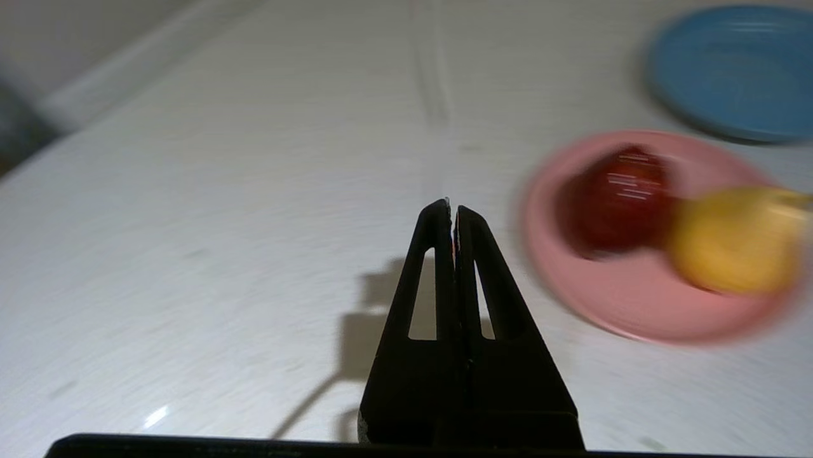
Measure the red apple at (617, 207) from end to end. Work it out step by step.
Physical size ≈ 6.4 cm
Opposite edges: (602, 158), (631, 249)
Size in the image = √((631 - 602)² + (249 - 158)²) = 96 px
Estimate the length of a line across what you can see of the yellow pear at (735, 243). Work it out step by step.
Physical size ≈ 7.0 cm
Opposite edges: (729, 292), (743, 187)
Size in the image = √((743 - 729)² + (292 - 187)²) = 106 px
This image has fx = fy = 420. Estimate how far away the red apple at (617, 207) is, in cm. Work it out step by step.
Distance = focal length · physical size / size in the image = 420 · 6.4 / 96 = 28.0 cm
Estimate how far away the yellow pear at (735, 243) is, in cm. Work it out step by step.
Distance = focal length · physical size / size in the image = 420 · 7.0 / 106 = 27.7 cm
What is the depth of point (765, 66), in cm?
42.7
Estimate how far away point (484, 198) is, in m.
0.371
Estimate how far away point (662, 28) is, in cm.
47.9
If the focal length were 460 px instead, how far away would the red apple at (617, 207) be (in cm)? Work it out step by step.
Distance = focal length · physical size / size in the image = 460 · 6.4 / 96 = 30.7 cm
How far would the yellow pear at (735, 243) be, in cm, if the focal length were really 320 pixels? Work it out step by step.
Distance = focal length · physical size / size in the image = 320 · 7.0 / 106 = 21.1 cm
